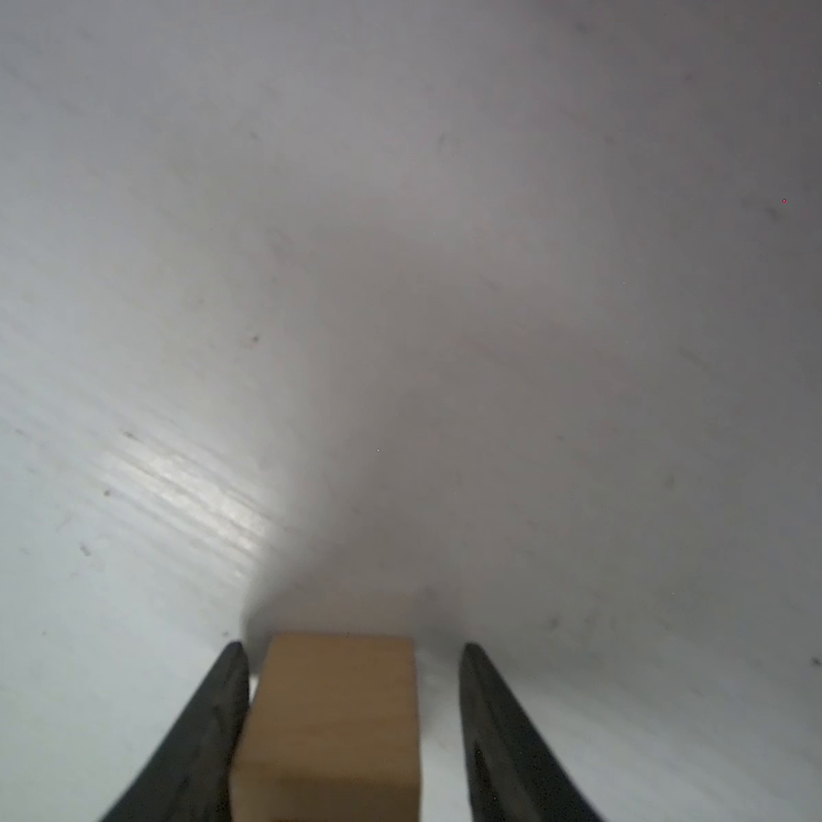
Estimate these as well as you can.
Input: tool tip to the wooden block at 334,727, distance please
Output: approx 1.8 cm
